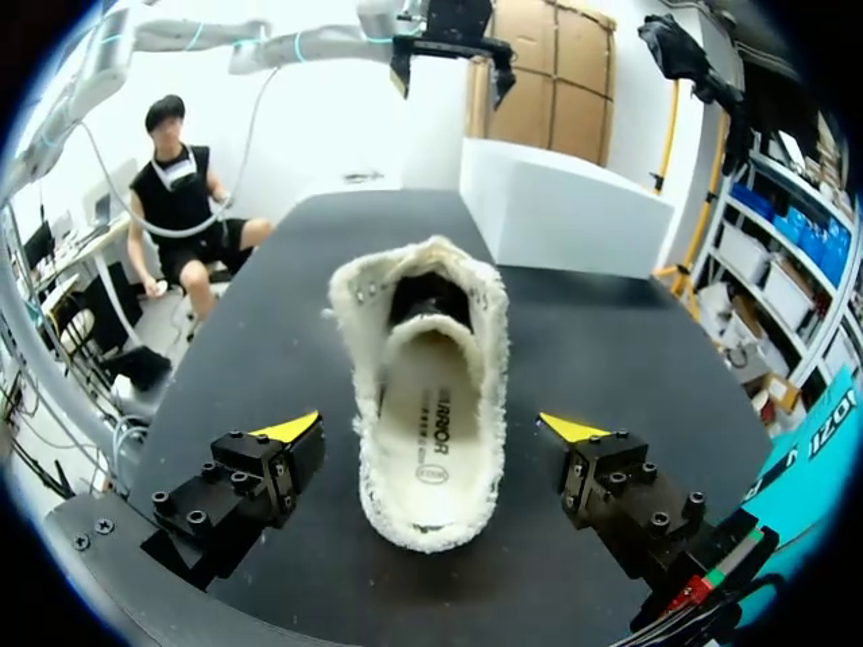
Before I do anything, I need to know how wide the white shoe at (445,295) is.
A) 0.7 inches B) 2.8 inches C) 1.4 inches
B
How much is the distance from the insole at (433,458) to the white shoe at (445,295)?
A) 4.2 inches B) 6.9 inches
A
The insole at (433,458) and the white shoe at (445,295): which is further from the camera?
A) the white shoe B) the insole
A
